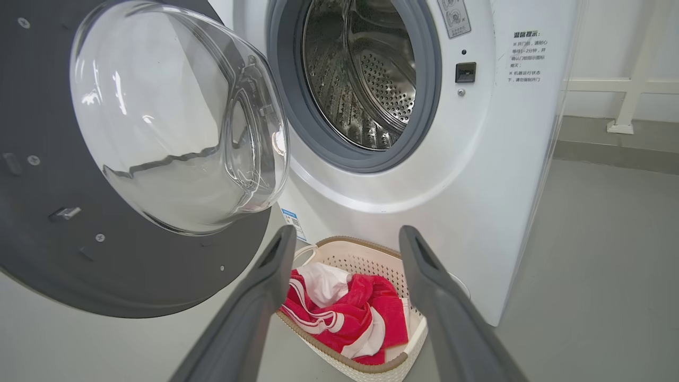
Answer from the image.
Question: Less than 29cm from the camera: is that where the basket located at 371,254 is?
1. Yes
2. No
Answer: 2.

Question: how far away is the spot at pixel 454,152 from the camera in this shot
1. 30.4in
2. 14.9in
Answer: 2.

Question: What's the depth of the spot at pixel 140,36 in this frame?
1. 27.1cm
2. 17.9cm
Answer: 1.

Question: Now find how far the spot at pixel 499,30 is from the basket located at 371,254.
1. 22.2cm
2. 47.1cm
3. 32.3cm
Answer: 2.

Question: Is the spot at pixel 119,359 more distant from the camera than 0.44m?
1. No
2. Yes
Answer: 2.

